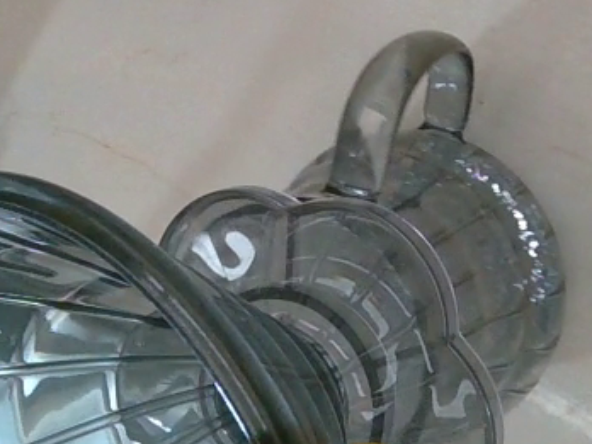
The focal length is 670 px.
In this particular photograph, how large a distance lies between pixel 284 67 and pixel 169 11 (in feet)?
0.209

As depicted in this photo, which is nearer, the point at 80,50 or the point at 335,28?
the point at 335,28

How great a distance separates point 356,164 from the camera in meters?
0.162

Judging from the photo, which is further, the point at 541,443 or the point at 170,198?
the point at 170,198

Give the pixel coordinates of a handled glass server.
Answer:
[483,256]

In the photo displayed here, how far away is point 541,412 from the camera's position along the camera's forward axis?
0.759 feet

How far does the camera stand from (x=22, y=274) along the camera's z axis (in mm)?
128

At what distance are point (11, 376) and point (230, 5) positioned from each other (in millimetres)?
187

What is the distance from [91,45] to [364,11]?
140mm

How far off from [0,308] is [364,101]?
0.093m

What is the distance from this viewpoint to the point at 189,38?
28.9 cm

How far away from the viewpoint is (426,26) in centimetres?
23.7

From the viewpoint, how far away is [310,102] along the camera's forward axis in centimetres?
26.4

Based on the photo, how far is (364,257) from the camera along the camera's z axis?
0.482 feet

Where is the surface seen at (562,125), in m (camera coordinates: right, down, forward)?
(0.088, -0.032, 0.217)

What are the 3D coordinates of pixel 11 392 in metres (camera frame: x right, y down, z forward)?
(-0.058, 0.035, 0.138)

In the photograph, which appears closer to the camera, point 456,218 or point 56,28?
point 456,218

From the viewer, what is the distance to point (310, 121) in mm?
265
